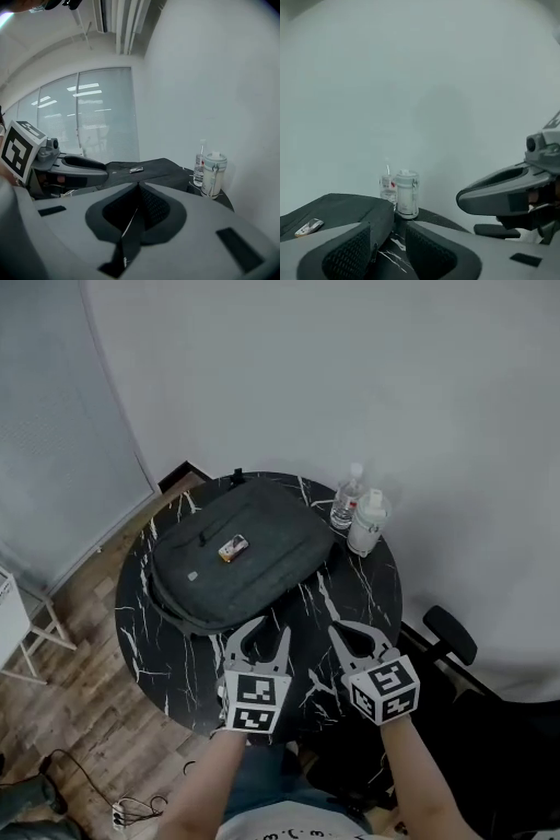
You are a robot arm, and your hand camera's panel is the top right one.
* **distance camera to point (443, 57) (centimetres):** 67.2
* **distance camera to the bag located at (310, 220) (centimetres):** 18.3
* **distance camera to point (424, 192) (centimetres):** 60.4
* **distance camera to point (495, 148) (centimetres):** 62.9
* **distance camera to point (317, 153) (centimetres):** 58.9
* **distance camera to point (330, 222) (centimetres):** 19.6
